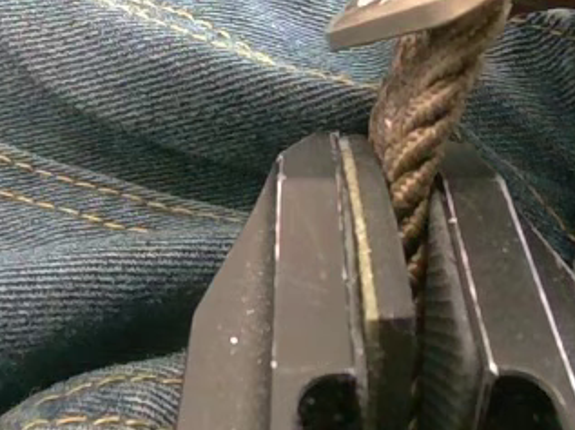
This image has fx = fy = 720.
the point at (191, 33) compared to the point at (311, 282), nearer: The point at (311, 282)
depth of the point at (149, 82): 4.3 in
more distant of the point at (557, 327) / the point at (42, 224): The point at (42, 224)
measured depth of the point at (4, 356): 3.4 in
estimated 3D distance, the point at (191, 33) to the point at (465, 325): 2.8 in
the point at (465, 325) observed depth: 2.4 in
